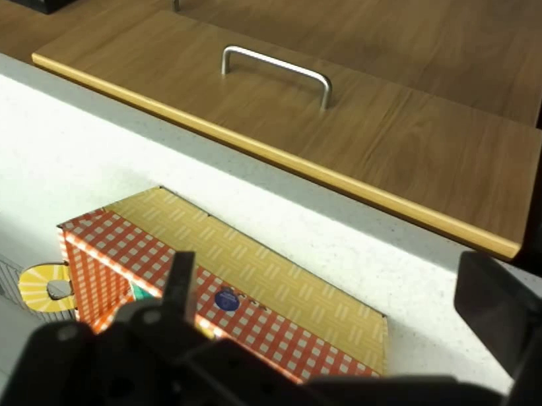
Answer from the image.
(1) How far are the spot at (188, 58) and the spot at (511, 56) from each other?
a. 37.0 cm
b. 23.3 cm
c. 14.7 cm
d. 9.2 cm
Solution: a.
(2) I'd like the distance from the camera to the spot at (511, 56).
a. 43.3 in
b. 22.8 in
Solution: b.
